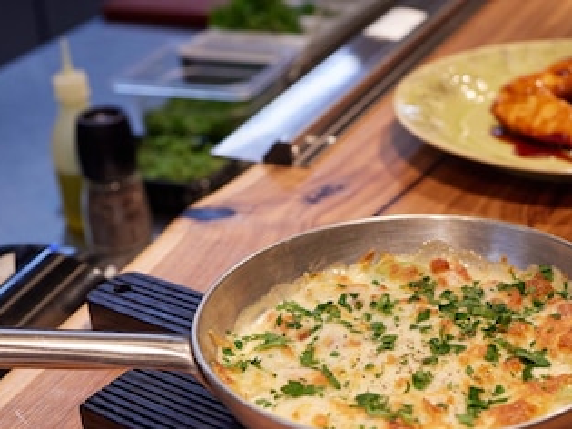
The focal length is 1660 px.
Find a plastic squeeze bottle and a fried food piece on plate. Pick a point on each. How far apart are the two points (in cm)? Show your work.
Plastic squeeze bottle: at (66, 137), depth ≈ 133.6 cm
Fried food piece on plate: at (547, 104), depth ≈ 122.0 cm
Gap in the image plane ≈ 36.8 cm
Depth gap = 133.6 - 122.0 = 11.6 cm
Total distance = sqrt(gap in the image plane^2 + depth gap^2) = sqrt(36.8^2 + 11.6^2) = 38.6 cm
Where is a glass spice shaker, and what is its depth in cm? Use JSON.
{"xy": [111, 186], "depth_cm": 128.4}
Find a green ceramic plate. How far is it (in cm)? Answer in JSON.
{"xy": [482, 71], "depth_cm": 132.2}
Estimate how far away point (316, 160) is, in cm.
125.8
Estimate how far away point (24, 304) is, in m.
1.115
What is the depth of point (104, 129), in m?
1.250
